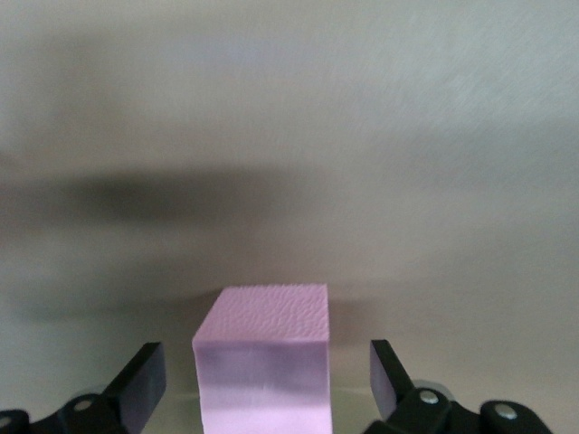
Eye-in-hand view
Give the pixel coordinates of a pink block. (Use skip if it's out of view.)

(263, 365)

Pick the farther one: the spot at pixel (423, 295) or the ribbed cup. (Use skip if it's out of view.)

skip

